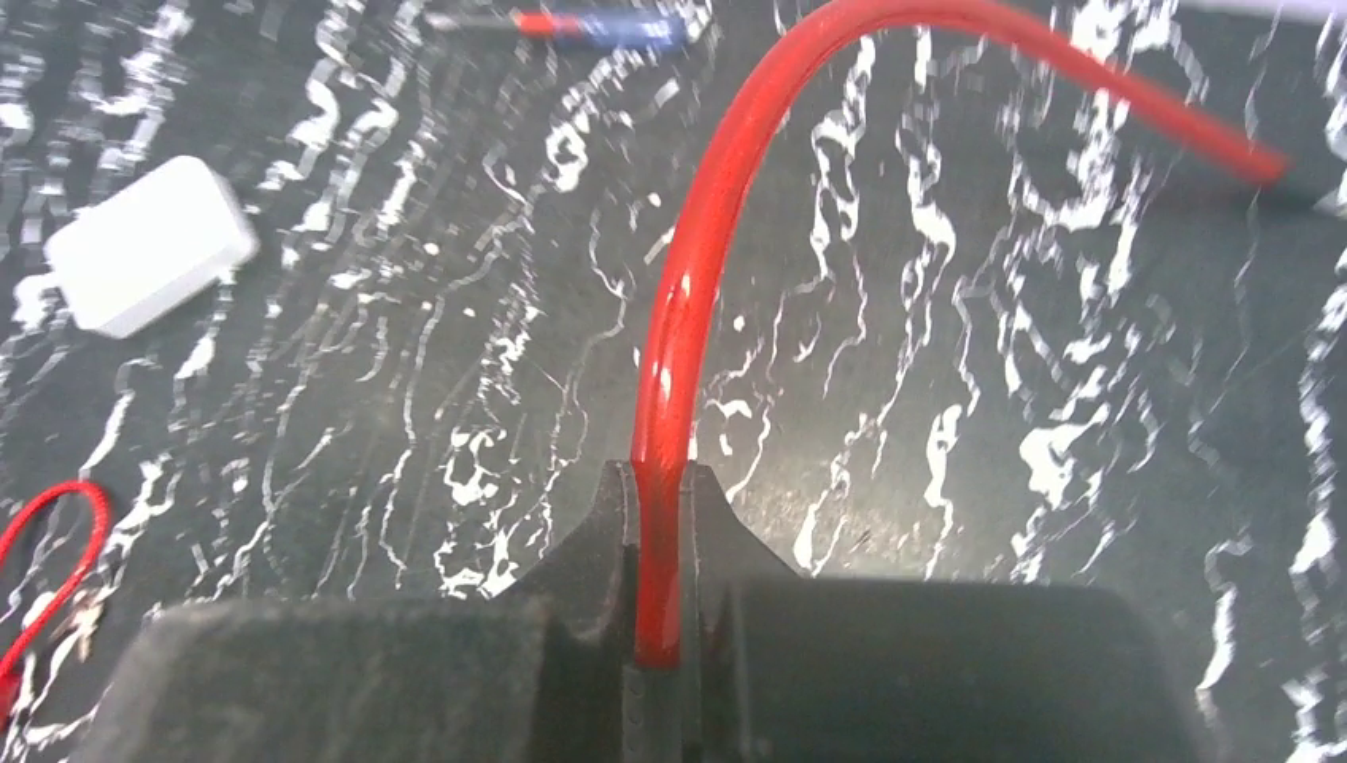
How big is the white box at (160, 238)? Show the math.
Physical size ≈ 11.2 cm
Edges: (65, 300), (231, 194)
Size in the image = √((231 − 65)² + (300 − 194)²) = 197 px
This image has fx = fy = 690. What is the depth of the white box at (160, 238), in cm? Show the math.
Depth = focal length × physical size ÷ size in the image = 690 × 11.2 ÷ 197 = 39.2 cm
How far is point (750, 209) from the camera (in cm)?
39.7
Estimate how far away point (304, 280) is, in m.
0.41
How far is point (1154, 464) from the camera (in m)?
0.34
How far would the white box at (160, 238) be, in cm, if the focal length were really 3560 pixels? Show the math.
Depth = focal length × physical size ÷ size in the image = 3560 × 11.2 ÷ 197 = 202.4 cm
